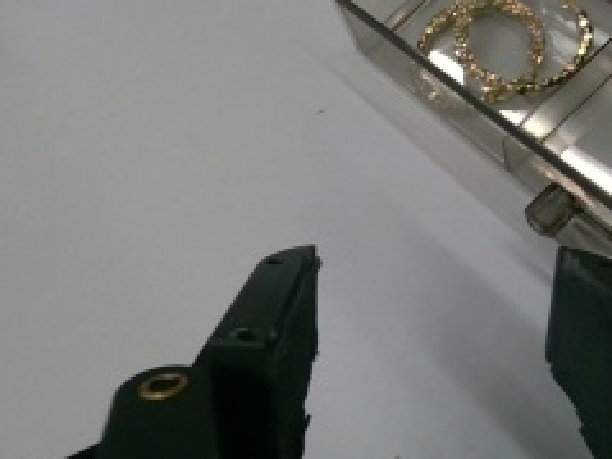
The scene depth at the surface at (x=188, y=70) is 23.7 cm.
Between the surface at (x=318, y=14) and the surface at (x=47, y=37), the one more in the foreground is the surface at (x=318, y=14).
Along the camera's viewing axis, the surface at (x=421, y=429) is 14.1 cm out.
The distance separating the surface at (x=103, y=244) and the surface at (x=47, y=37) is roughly 13.2 cm.
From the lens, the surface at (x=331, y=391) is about 15.6 cm away.
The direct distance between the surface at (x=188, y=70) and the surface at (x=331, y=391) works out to 14.7 cm.
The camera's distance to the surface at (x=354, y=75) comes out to 20.0 cm.
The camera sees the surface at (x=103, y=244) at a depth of 21.6 cm.
